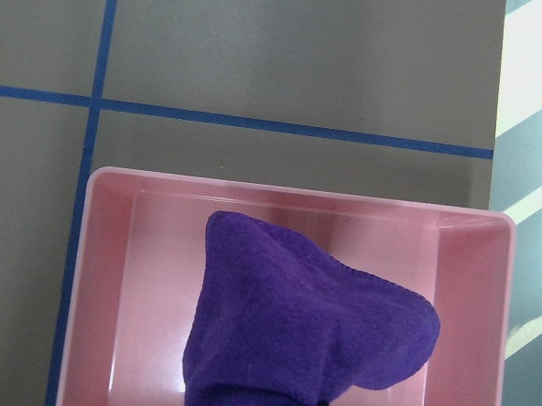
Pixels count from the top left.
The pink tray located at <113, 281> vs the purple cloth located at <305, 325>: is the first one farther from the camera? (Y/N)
Y.

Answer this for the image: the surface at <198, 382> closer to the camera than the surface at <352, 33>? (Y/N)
Y.

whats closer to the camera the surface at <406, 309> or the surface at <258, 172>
The surface at <406, 309>.

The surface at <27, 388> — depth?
~39.2 cm.

